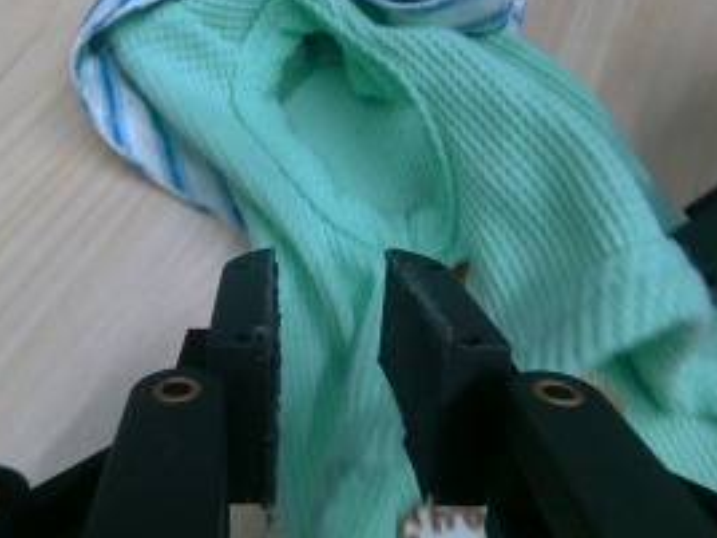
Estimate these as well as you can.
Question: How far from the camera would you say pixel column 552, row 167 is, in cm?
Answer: The depth is 12.8 centimetres.

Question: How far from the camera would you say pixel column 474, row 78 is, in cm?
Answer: The depth is 13.8 centimetres.

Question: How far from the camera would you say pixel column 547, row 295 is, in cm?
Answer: The depth is 10.8 centimetres.

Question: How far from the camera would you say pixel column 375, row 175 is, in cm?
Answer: The depth is 15.9 centimetres.

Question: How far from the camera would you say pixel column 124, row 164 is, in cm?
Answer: The depth is 16.1 centimetres.

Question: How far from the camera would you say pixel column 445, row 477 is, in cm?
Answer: The depth is 8.0 centimetres.

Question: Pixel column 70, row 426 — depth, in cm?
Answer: Pixel column 70, row 426 sits about 12.9 centimetres away.

